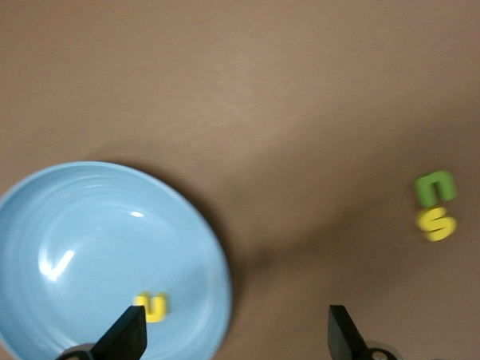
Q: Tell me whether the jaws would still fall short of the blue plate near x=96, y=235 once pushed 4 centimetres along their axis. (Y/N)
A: Y
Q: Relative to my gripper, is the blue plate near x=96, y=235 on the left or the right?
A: left
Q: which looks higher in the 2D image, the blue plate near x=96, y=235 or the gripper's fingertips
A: the blue plate near x=96, y=235
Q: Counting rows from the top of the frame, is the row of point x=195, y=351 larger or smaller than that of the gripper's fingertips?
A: larger
